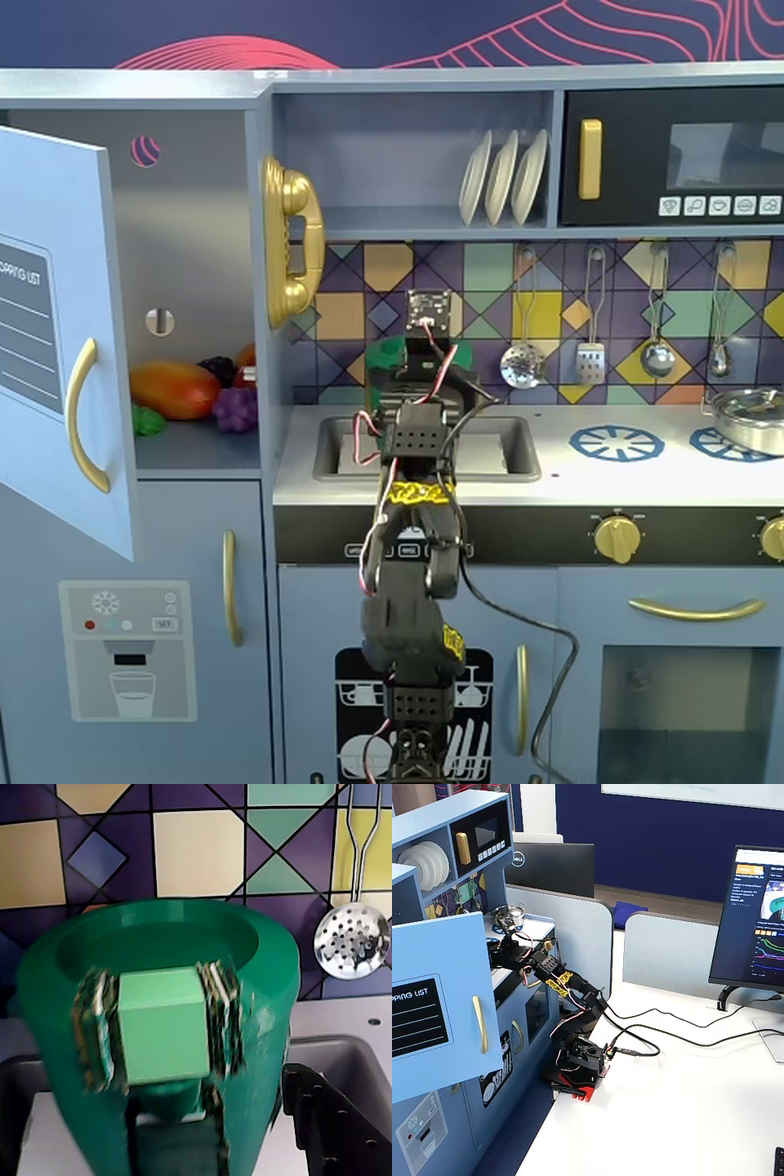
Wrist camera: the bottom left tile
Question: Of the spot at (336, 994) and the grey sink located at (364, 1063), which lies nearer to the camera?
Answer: the grey sink located at (364, 1063)

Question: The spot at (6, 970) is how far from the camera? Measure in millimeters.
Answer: about 330 mm

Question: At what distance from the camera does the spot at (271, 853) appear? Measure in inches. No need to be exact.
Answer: about 12 in

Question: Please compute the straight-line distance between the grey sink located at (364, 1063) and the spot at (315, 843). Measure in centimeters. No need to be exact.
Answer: about 13 cm

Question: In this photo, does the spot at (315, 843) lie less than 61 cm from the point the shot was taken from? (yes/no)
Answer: yes

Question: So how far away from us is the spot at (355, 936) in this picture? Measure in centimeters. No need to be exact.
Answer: about 32 cm

